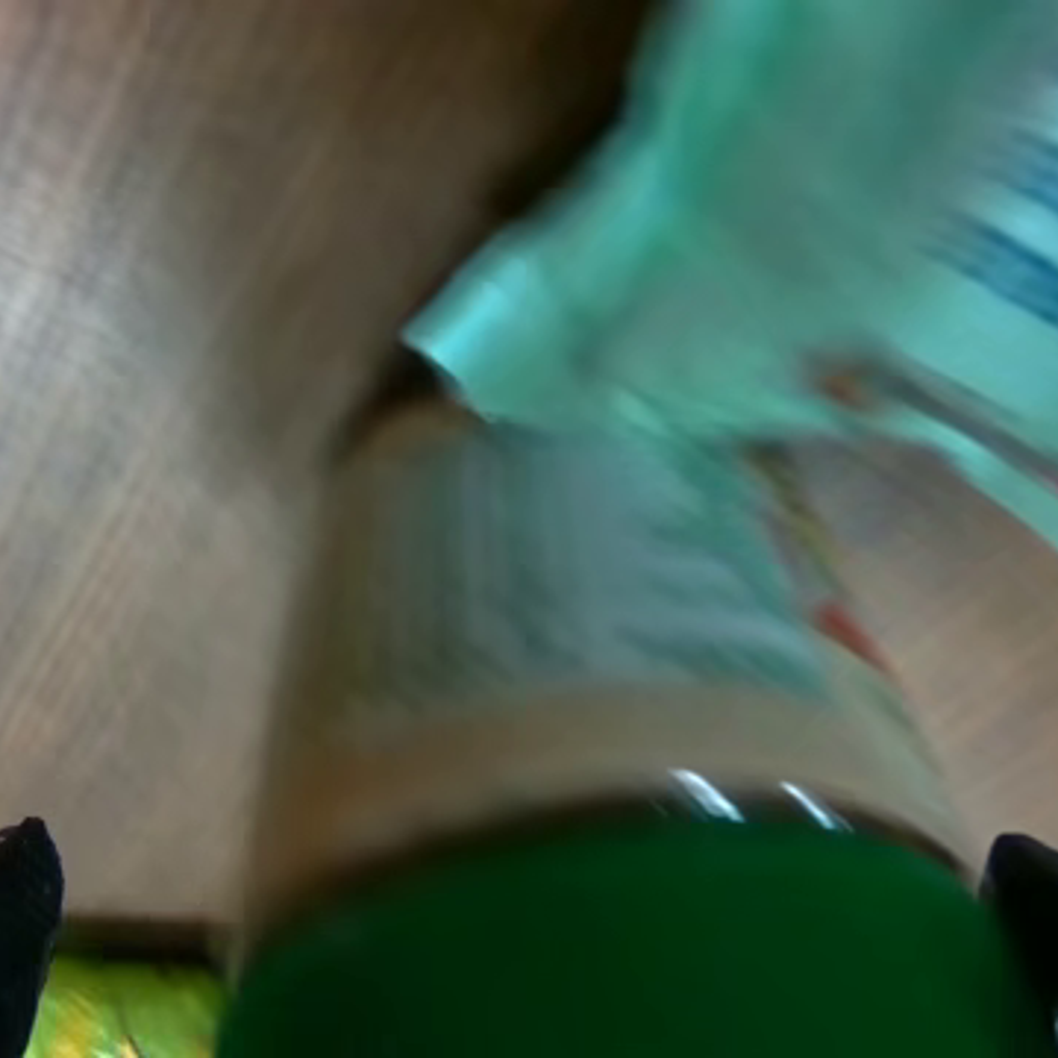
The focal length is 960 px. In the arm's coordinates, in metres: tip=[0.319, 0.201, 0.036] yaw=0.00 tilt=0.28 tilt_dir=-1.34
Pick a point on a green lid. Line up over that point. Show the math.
Green lid: pixel (659, 936)
Going straight down, the gripper lands at: (495, 549)
Error right in the image ≈ 0.009 m
Error up in the image ≈ 0.028 m (measured parallel to the ground, though from here the point appears below the landing spot)
Image right, in the arm's axes = (cos(yaw), sin(yaw)) = (cos(0.00), sin(0.00)) = (1.000, 0.000)
Image up, in the arm's axes = (-sin(yaw), cos(yaw)) = (0.000, 1.000)
Move = error right × image right + error up × image up = 0.009 × (1.000, 0.000) + 0.028 × (0.000, 1.000) = (0.009, 0.028) m
New position = tip + move = (0.319, 0.201) + (0.009, 0.028) = (0.328, 0.229) m
Length of the move = √(0.009² + 0.028²) = 0.029 m
Lined up to begin with (within 0.02 m)? 0.029 ≥ 0.02, so no
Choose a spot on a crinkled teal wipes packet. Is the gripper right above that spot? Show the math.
Crinkled teal wipes packet: pixel (1018, 216)
Going straight down, the gripper lands at: (495, 549)
Error right in the image ≈ 0.035 m
Error up in the image ≈ 0.063 m
Image right, in the arm's axes = (cos(yaw), sin(yaw)) = (cos(0.00), sin(0.00)) = (1.000, 0.000)
Image up, in the arm's axes = (-sin(yaw), cos(yaw)) = (0.000, 1.000)
Move = error right × image right + error up × image up = 0.035 × (1.000, 0.000) + 0.063 × (0.000, 1.000) = (0.035, 0.063) m
New position = tip + move = (0.319, 0.201) + (0.035, 0.063) = (0.354, 0.264) m
Length of the move = √(0.035² + 0.063²) = 0.072 m
Lined up (within 0.02 m)? 0.072 ≥ 0.02, so no
